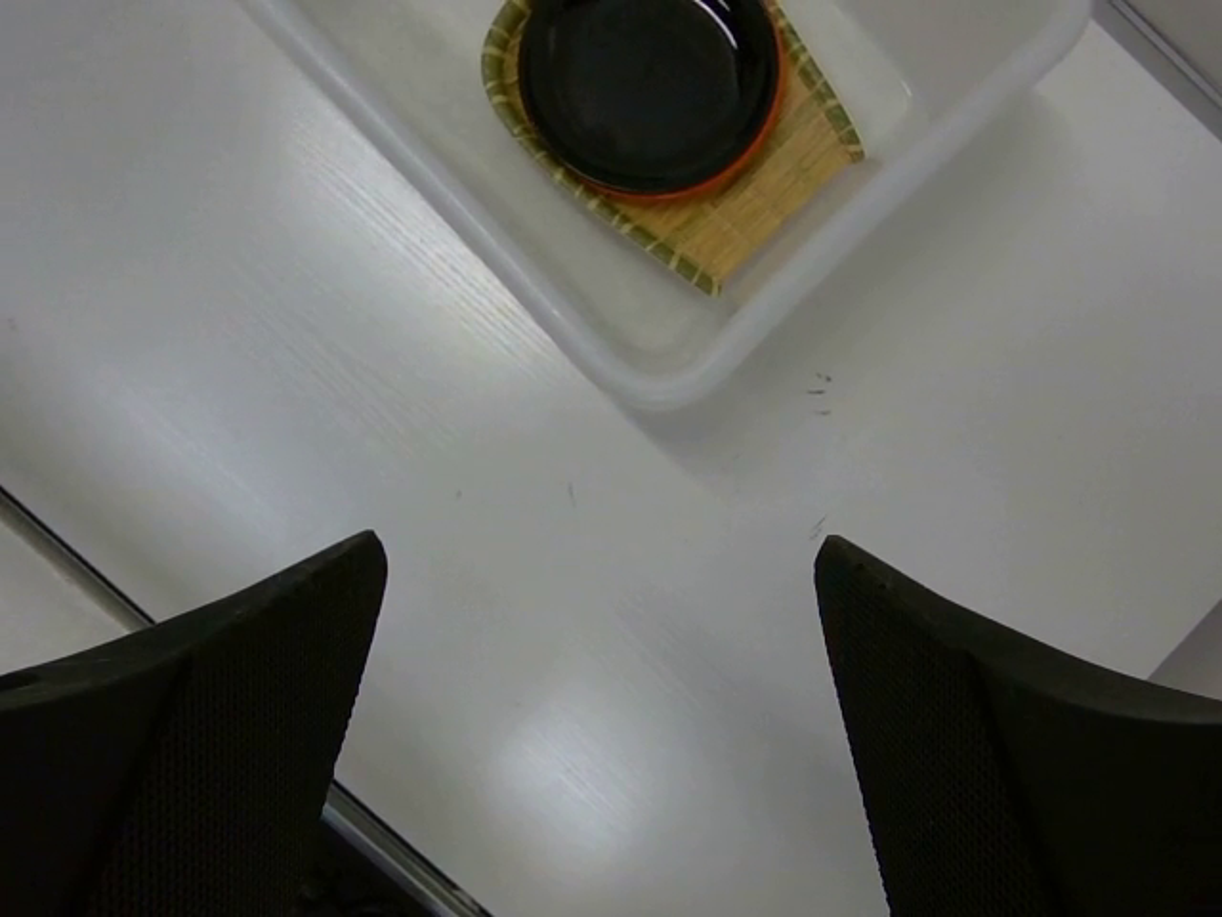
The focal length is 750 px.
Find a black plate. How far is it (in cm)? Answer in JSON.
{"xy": [652, 94], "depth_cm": 44.2}
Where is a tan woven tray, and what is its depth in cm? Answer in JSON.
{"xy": [701, 237], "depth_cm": 45.3}
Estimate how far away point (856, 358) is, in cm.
48.6
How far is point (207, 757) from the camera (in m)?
0.09
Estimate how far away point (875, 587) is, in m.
0.11
